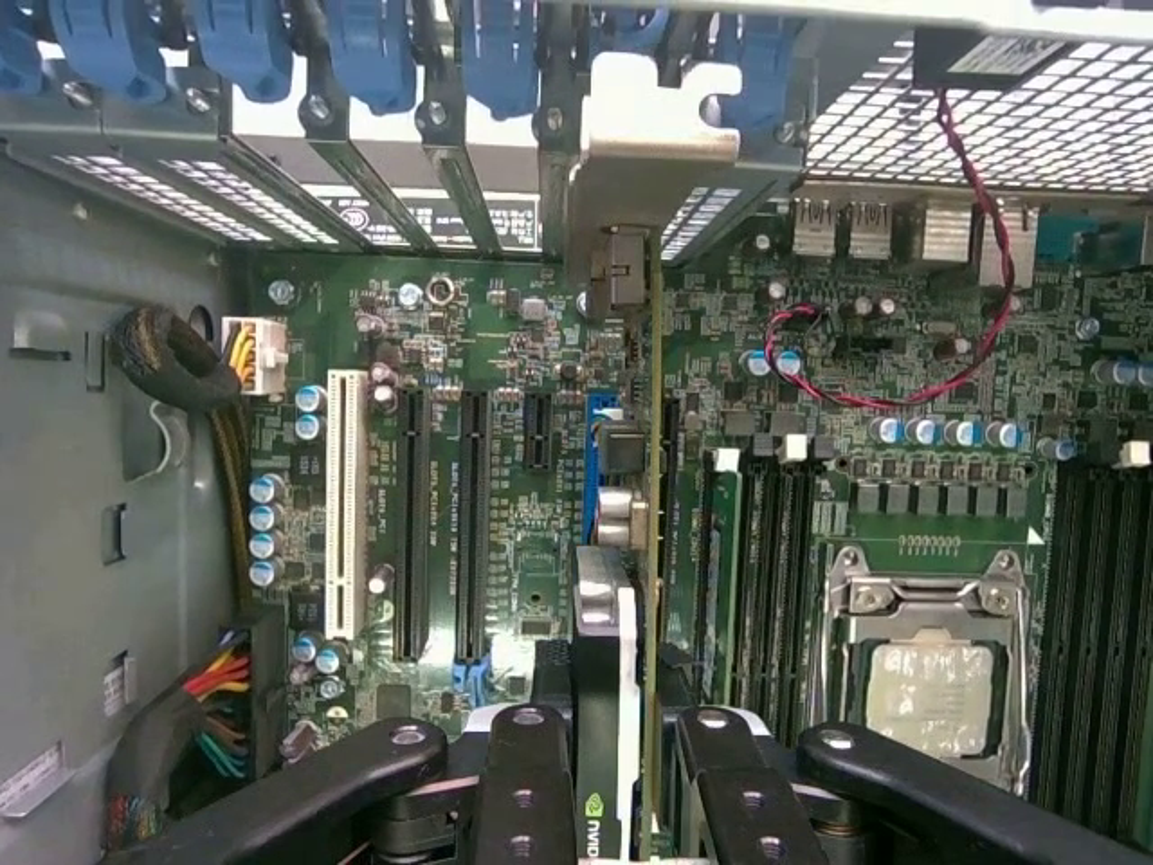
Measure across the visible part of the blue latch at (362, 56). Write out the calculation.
True size ≈ 1.2 cm
Edges: (333, 61), (410, 49)
Size in the image = √((410 − 333)² + (61 − 49)²) = 78 px
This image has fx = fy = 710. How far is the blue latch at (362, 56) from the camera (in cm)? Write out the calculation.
Distance = focal length × true size / size in the image = 710 × 1.2 / 78 = 10.9 cm
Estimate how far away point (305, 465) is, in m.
0.231
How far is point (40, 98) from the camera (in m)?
0.119
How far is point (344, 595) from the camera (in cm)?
22.5
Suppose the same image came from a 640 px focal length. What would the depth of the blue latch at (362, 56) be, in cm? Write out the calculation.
Distance = focal length × true size / size in the image = 640 × 1.2 / 78 = 9.8 cm
